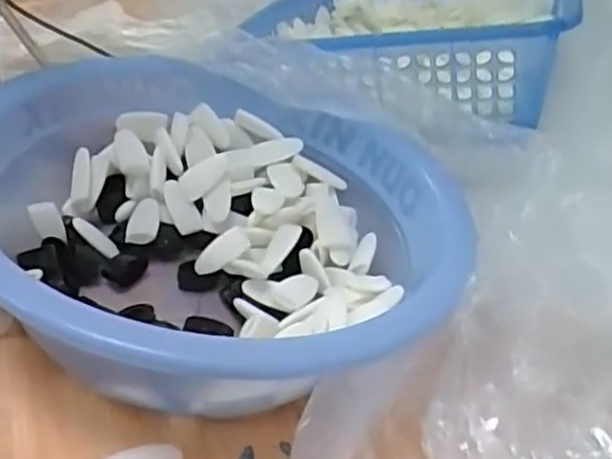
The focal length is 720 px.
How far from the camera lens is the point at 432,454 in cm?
40.1

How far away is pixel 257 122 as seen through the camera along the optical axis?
612 mm

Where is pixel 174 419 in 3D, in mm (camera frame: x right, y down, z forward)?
(-81, 117, 434)

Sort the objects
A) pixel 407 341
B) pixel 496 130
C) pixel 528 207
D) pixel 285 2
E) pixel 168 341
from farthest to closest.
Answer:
pixel 285 2, pixel 496 130, pixel 528 207, pixel 407 341, pixel 168 341

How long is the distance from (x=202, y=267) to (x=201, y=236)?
3.6cm

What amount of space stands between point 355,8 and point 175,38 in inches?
18.20

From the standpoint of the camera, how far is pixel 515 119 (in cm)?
61.1

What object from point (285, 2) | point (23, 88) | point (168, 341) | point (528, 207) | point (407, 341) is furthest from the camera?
point (285, 2)

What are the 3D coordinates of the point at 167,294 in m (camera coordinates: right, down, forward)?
(-0.104, 0.049, 0.530)

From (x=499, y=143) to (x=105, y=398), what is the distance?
34.9cm

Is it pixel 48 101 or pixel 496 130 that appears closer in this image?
pixel 48 101

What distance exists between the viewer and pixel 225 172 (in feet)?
1.854

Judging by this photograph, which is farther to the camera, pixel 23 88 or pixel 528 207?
pixel 23 88

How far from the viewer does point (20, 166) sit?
547 mm

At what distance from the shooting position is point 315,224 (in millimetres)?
585

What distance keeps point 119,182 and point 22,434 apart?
241mm

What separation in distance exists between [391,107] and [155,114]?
0.201 meters

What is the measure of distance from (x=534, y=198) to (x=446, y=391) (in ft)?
0.402

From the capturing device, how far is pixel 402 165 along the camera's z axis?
57.5 cm

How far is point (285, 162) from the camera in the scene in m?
0.602

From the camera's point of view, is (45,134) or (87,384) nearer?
(87,384)

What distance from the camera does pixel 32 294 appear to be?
1.130 ft

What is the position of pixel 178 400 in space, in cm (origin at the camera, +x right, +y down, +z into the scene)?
(-7.4, 10.0, 40.9)
